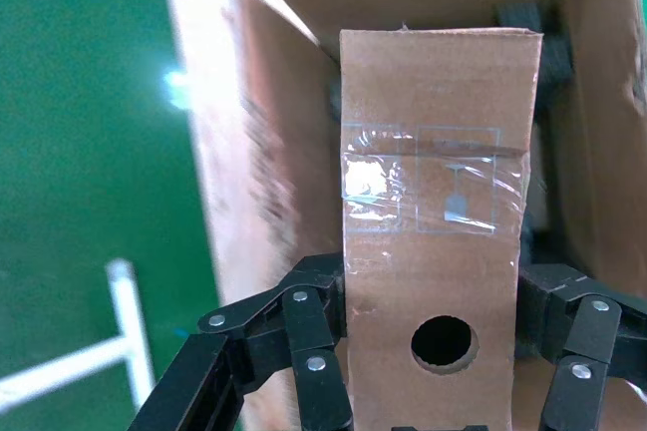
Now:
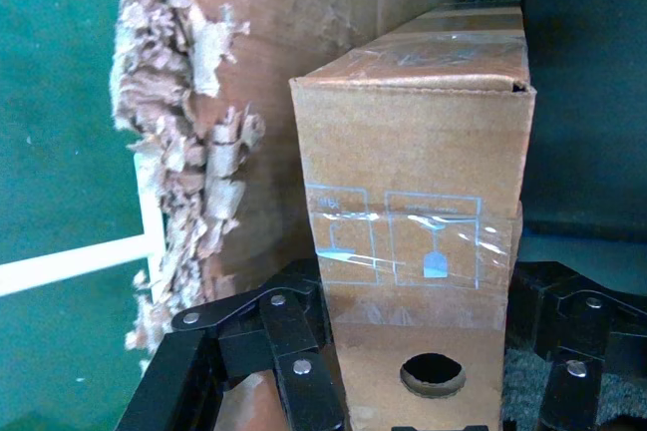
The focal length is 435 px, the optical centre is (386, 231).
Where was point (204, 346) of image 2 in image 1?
on the gripper
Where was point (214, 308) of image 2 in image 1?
on the gripper
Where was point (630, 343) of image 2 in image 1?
on the gripper
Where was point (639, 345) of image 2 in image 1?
on the gripper
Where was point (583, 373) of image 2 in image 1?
on the gripper
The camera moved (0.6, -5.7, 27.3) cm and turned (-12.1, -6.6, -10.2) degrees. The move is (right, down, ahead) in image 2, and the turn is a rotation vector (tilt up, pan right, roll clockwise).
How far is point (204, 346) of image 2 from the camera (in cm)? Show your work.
In image 1: it moves with the camera, so can't triangulate
Estimated depth ≈ 10.6 cm
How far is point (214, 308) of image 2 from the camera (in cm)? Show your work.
In image 1: it moves with the camera, so can't triangulate
Estimated depth ≈ 11.8 cm
